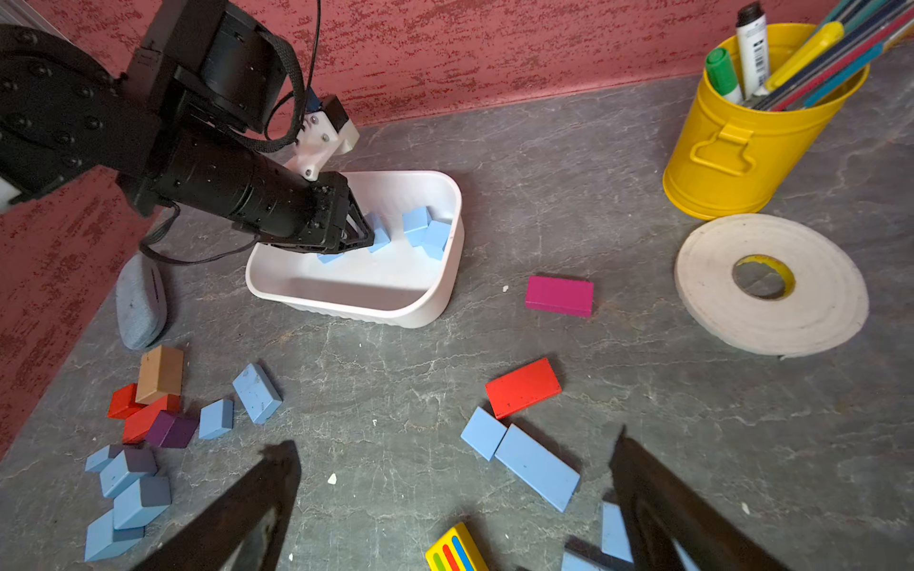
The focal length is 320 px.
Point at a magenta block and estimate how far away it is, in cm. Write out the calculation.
Location: (558, 296)
Endpoints: (526, 290), (593, 300)
Apparent size = sqrt((593 - 526)^2 + (300 - 290)^2) = 68 px
Physical size: about 6.1 cm
Distance = focal length * physical size / apparent size = 320 * 6.1 / 68 = 28.7 cm
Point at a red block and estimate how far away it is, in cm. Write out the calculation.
Location: (522, 388)
Endpoints: (490, 402), (555, 374)
Apparent size = sqrt((555 - 490)^2 + (402 - 374)^2) = 71 px
Physical size: about 6.0 cm
Distance = focal length * physical size / apparent size = 320 * 6.0 / 71 = 27.0 cm
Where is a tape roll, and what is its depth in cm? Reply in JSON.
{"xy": [772, 281], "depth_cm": 27.5}
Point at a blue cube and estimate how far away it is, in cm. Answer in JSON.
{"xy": [379, 231], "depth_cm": 39.3}
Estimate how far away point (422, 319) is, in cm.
31.7
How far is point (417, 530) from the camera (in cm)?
26.5
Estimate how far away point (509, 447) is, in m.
0.261
